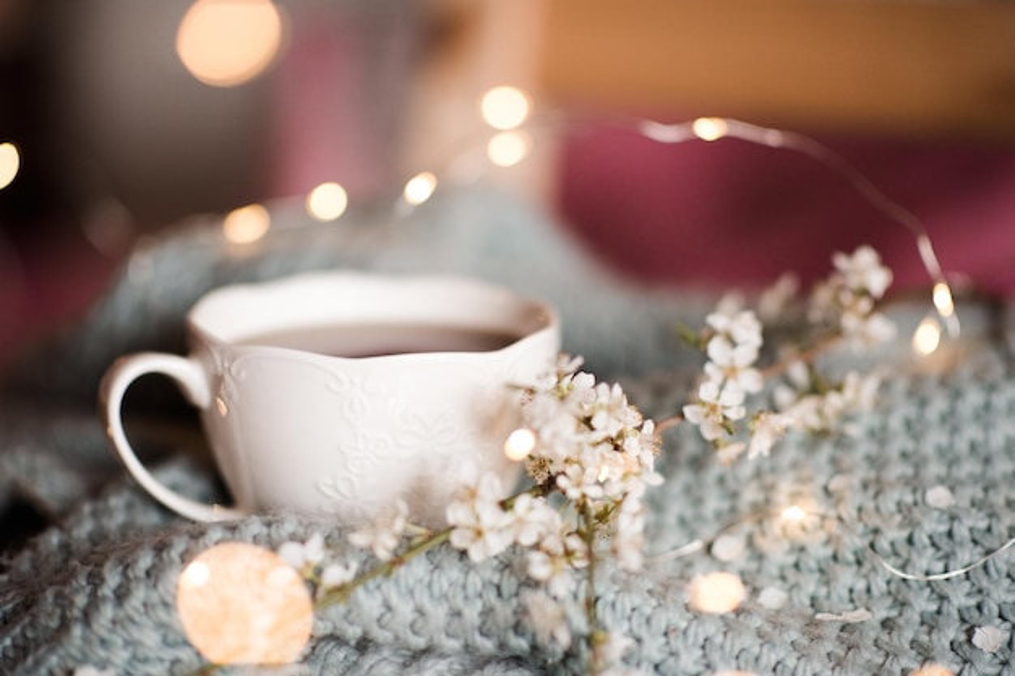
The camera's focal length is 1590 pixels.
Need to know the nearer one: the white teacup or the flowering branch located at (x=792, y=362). The white teacup
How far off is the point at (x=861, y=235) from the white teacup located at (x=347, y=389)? About 0.294 m
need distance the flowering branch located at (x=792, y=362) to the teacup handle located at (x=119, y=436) About 0.192 m
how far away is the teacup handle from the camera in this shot About 0.423 m
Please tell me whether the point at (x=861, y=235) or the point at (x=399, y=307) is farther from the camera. The point at (x=861, y=235)
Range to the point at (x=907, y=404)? About 0.453 m
